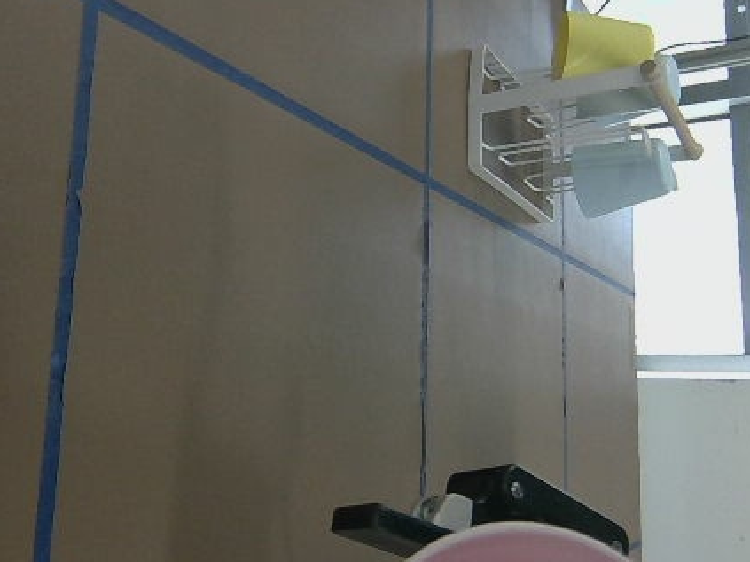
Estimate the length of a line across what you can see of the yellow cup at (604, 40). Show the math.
True size ≈ 5.0 cm
Opposite edges: (604, 18), (604, 70)
Apparent size = 70 − 18 = 52 px
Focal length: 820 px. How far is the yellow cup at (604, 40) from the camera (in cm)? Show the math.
Depth = focal length × true size / apparent size = 820 × 5.0 / 52 = 78.8 cm
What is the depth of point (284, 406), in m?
0.535
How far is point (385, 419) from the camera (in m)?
0.647
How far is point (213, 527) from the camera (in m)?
0.470
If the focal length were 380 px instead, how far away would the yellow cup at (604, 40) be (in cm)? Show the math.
Depth = focal length × true size / apparent size = 380 × 5.0 / 52 = 36.5 cm
